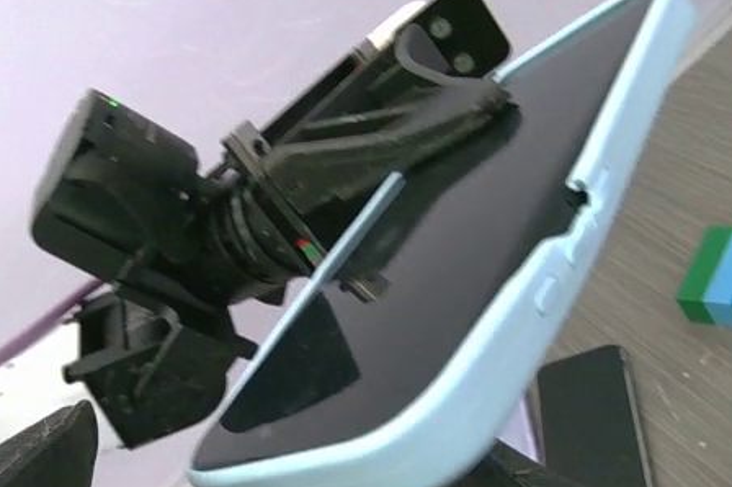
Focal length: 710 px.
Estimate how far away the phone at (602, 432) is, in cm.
49.6
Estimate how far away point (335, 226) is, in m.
0.237
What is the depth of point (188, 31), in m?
0.599
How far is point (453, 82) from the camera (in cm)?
20.5
